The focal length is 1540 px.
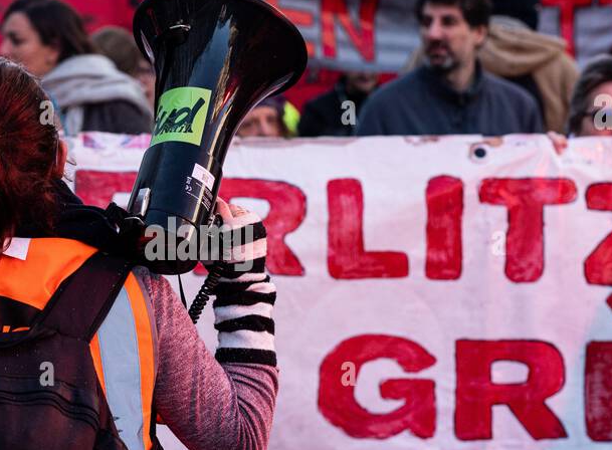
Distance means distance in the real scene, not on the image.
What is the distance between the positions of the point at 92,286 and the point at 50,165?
21cm

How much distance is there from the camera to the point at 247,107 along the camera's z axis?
262 cm

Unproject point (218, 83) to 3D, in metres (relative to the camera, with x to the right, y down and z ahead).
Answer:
(-0.14, -0.23, 2.53)

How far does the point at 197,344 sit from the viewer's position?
2.43 meters

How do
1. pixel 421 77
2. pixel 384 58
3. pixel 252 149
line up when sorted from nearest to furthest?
pixel 252 149, pixel 421 77, pixel 384 58

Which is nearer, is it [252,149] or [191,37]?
[191,37]

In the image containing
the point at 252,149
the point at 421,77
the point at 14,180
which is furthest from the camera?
the point at 421,77

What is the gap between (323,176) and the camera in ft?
14.7

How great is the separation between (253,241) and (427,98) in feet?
9.85

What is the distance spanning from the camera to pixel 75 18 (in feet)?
17.3

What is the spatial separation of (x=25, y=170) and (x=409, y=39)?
503 cm

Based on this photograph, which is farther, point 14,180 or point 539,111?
point 539,111

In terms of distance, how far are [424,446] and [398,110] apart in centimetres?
144

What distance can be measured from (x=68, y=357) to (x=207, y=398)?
0.87 feet

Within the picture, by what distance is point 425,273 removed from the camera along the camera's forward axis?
4.43 metres

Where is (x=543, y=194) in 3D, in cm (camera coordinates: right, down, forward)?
(68, -9, 449)

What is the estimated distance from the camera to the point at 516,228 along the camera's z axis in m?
4.47

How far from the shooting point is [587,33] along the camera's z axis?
7.17 metres

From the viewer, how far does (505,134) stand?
17.5 feet

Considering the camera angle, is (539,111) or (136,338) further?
(539,111)

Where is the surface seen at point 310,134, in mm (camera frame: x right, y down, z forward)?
(18, -431, 7349)

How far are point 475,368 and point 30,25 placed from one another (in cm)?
197

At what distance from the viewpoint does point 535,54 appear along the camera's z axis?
20.1 ft
